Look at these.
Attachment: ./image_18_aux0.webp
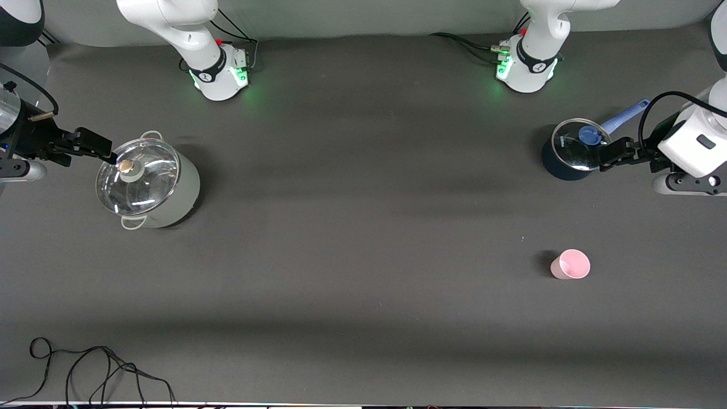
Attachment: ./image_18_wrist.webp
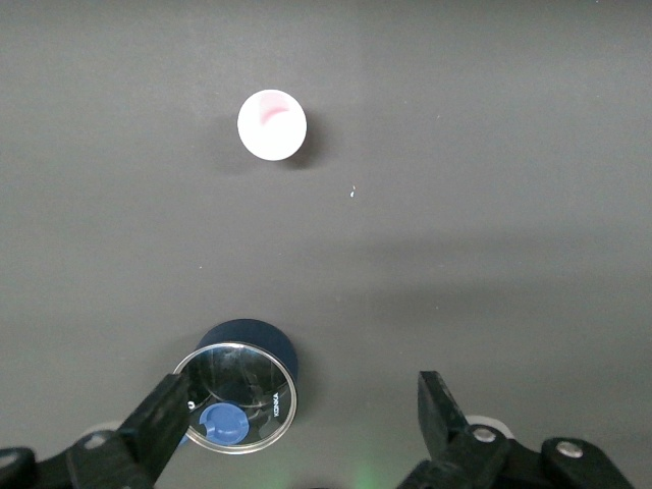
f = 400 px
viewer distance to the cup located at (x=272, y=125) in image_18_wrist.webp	47.8 cm
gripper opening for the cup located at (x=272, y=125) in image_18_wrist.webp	7.7 cm
